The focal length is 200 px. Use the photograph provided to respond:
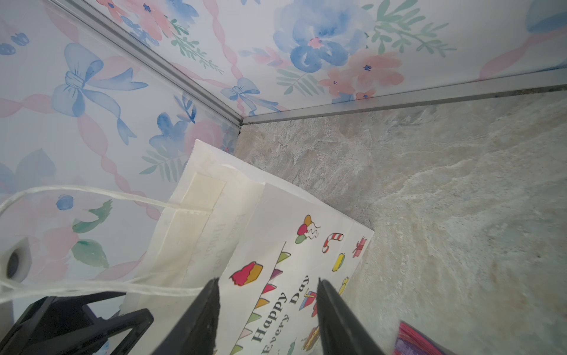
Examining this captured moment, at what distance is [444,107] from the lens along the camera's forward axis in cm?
30.4

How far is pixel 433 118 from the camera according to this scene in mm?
309

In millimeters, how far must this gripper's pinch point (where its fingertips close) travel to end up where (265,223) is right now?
45

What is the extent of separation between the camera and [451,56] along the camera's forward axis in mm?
284

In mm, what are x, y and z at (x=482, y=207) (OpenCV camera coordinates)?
(264, 35, 247)

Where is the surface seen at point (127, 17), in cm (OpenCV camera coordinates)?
(-29.9, -31.2, 41.4)

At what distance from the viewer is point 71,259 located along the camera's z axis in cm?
43.8

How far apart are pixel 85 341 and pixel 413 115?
0.47m

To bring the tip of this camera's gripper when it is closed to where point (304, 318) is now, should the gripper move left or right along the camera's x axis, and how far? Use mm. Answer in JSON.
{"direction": "right", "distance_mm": 37}

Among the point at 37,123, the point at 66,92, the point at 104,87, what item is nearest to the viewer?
the point at 37,123

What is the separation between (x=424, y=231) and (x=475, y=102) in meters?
0.18

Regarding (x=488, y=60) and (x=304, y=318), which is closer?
(x=304, y=318)

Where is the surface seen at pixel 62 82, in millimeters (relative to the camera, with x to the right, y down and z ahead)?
(-434, -184, 412)

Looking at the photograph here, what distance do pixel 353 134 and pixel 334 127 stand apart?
0.162ft

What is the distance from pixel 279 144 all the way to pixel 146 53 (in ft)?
1.27

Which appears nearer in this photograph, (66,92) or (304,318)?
(304,318)

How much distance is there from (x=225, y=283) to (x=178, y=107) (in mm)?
571

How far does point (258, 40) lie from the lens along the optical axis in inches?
14.44

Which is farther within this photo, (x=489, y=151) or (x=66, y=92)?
(x=66, y=92)

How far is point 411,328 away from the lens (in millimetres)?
256

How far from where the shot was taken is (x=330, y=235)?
7.89 inches

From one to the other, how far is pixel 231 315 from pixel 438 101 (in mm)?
405

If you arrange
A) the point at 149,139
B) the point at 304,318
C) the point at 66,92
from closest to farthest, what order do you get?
the point at 304,318
the point at 66,92
the point at 149,139

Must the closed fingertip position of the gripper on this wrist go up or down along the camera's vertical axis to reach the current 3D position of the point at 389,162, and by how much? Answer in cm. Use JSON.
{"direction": "up", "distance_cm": 7.5}

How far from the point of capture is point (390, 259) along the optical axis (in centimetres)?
29.3

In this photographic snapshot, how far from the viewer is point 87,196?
0.45 meters

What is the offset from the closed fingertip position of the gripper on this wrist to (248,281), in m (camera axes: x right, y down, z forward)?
(-0.017, 0.019, 0.047)
